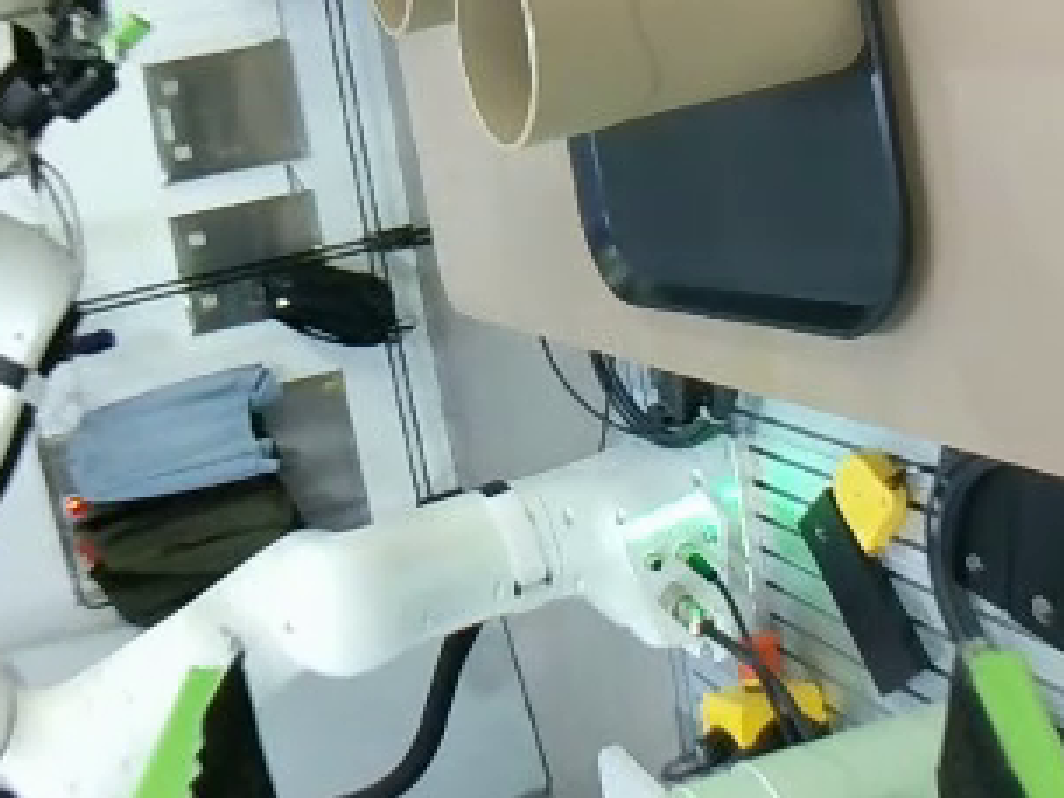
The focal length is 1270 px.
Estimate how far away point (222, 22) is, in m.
4.21
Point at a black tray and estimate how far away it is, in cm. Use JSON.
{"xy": [754, 211], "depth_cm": 64.7}
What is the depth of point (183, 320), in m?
4.24
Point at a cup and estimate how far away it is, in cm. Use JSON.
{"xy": [596, 29], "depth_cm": 45.8}
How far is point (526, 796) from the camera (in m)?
4.84
